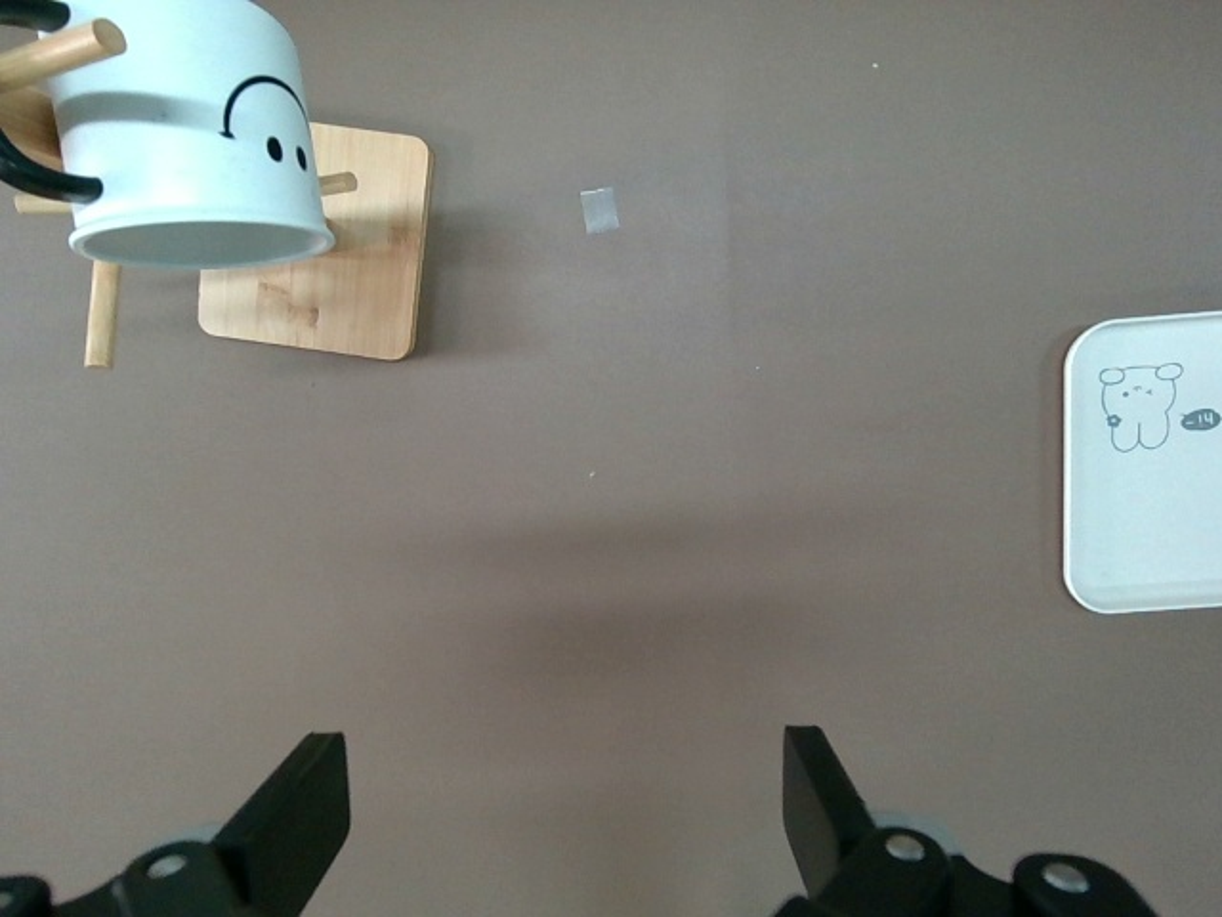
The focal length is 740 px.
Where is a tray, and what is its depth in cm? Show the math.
Position in the image: (1142, 377)
Edge pixels: (1142, 318), (1142, 610)
Size in pixels = 610 − 318 = 292 px
True size ≈ 21.8 cm
Depth = focal length × true size ÷ size in pixels = 740 × 21.8 ÷ 292 = 55.2 cm
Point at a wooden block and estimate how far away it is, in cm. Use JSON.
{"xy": [350, 300], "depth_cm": 54.3}
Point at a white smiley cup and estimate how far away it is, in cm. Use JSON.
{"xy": [184, 132], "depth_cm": 26.2}
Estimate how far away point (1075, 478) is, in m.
0.546
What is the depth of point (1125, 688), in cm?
57.0
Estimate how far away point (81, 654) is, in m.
0.599
